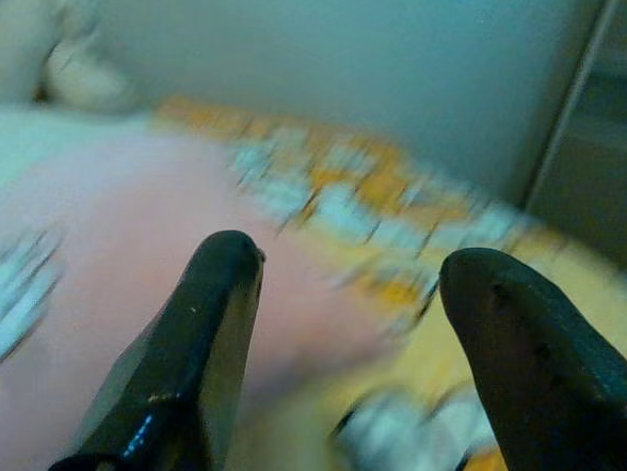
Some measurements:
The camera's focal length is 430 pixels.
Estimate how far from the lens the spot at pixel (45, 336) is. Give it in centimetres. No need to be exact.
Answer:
roughly 21 cm
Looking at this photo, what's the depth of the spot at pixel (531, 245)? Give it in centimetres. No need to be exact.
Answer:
roughly 86 cm
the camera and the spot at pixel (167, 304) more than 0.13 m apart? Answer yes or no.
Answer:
no
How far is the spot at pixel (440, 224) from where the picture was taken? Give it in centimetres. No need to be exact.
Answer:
roughly 87 cm
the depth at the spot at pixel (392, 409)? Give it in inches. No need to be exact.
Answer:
roughly 15 in
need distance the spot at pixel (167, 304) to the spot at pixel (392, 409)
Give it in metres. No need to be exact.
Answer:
roughly 0.35 m
